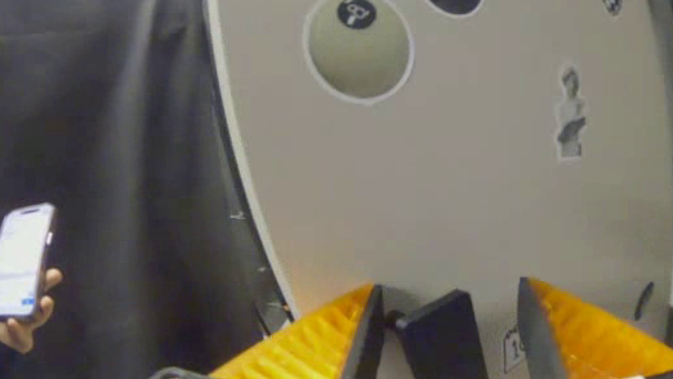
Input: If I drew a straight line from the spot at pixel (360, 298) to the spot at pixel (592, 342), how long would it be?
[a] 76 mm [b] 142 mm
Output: [a]
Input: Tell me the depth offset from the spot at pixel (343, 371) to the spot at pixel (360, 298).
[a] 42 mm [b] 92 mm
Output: [a]
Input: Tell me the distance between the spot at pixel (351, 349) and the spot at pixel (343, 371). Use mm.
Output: 11 mm
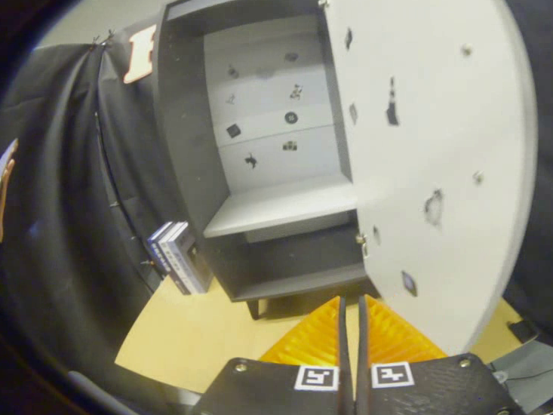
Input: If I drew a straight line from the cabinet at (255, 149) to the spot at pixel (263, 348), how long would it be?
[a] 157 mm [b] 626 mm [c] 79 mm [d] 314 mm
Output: [b]
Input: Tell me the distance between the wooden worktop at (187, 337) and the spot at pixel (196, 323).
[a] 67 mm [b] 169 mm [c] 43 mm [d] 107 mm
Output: [a]
